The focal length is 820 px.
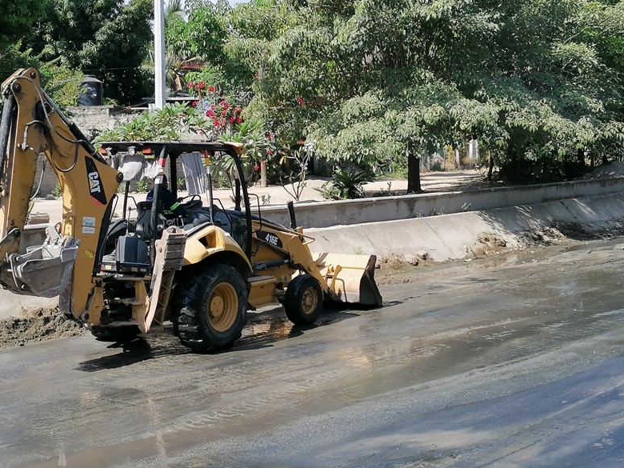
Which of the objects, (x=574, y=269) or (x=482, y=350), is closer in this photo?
(x=482, y=350)

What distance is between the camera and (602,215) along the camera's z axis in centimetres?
2504

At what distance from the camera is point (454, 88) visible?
19797 mm

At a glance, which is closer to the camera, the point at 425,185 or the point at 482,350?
the point at 482,350

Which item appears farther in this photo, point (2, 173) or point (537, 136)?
point (537, 136)

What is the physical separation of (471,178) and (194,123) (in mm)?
19002

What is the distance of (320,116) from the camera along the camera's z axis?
21.1 m

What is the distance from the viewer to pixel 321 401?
7.31m

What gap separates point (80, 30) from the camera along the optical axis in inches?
1740

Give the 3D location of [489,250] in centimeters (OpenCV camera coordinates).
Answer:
(431, 41, 1984)

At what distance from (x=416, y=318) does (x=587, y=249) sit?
10.1 metres

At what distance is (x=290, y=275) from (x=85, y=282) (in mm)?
3694

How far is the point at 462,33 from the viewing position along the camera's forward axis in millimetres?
20081

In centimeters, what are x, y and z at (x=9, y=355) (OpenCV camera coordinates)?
(-363, 146, 977)

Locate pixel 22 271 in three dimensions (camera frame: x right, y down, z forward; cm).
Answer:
(-291, 38, 819)

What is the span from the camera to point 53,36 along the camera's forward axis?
1712 inches

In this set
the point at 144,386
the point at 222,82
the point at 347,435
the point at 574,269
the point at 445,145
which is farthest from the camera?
the point at 222,82

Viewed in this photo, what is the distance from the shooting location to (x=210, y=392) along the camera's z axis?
7690 mm

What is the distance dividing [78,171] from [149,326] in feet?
6.05

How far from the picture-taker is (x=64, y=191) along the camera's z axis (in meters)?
8.74

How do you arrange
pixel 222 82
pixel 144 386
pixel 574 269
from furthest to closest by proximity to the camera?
pixel 222 82 > pixel 574 269 > pixel 144 386

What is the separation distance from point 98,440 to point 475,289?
9011 mm

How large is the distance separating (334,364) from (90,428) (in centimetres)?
292
